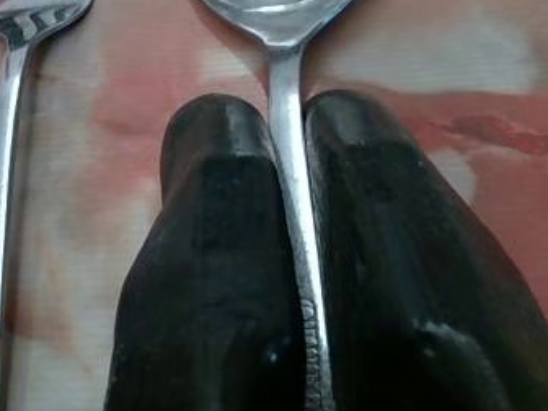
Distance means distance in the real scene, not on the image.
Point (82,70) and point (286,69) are 3.7 cm apart.
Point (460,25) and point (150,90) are 5.4 cm apart.
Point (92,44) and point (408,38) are 5.6 cm apart.
